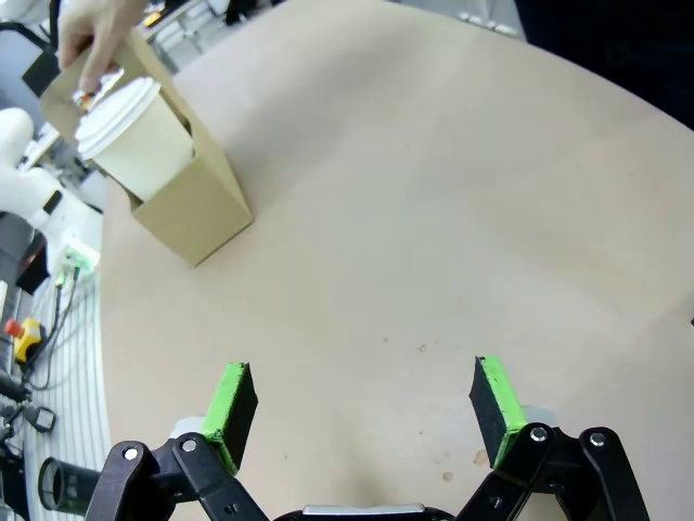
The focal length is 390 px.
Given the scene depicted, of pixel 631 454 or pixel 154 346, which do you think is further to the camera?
pixel 154 346

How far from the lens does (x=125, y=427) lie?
1.018 feet

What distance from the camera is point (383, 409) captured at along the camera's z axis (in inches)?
9.32

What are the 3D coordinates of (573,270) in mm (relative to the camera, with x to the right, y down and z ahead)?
(149, 1, 231)

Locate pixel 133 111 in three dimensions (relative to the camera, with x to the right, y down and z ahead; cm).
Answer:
(-16.5, -12.3, 25.8)

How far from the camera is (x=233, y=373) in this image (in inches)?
5.08

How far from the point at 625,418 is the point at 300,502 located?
0.203 m

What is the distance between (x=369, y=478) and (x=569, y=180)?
0.255 m

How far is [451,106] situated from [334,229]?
0.174 metres

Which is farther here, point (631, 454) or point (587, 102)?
point (587, 102)

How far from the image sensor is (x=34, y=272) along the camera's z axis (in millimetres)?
1641

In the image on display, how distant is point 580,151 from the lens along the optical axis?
0.275 m

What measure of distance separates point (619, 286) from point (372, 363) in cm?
17.2

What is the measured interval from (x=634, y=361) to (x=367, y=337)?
0.582ft

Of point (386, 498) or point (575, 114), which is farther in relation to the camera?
point (575, 114)

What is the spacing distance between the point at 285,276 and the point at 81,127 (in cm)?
23.3

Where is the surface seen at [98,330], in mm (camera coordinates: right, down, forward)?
(-474, 116, 643)

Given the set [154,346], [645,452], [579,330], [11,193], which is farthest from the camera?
[11,193]

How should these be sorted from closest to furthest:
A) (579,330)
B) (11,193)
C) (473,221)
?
(579,330), (473,221), (11,193)

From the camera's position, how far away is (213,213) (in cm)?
35.4

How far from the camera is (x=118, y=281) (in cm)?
43.6

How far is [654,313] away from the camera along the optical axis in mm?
192

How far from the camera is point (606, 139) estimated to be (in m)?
0.270
